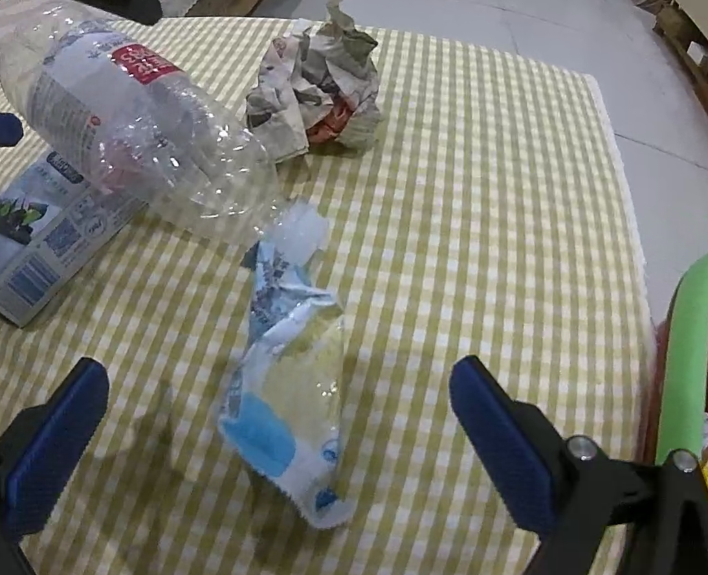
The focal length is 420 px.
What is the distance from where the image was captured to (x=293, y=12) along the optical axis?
3.630 ft

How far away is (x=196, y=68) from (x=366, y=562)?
30.9cm

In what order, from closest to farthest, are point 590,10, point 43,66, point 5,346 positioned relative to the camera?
point 43,66 < point 5,346 < point 590,10

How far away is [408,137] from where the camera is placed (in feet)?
0.747

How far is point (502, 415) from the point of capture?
93mm

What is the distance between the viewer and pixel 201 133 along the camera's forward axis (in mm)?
149

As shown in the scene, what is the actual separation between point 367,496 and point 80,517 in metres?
0.115

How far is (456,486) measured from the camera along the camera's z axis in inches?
5.82

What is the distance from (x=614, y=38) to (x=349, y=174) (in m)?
1.626

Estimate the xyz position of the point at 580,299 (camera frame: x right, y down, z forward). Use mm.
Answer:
(111, 8, 186)

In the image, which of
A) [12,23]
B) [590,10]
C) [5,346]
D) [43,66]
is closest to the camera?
[43,66]

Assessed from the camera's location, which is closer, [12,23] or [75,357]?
[75,357]

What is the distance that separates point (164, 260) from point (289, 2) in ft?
4.327

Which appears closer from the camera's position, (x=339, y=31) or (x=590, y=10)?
(x=339, y=31)

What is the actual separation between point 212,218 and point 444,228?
0.353ft

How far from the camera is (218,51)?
26.7 centimetres

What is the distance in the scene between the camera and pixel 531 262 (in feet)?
0.636

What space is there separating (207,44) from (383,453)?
0.986 ft

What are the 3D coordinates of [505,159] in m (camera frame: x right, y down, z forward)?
(0.089, -0.069, 0.224)

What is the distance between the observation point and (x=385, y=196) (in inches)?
8.18

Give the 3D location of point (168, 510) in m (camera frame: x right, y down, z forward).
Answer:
(-0.066, 0.088, 0.135)

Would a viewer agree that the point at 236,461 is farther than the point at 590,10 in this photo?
No

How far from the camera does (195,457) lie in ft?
0.480
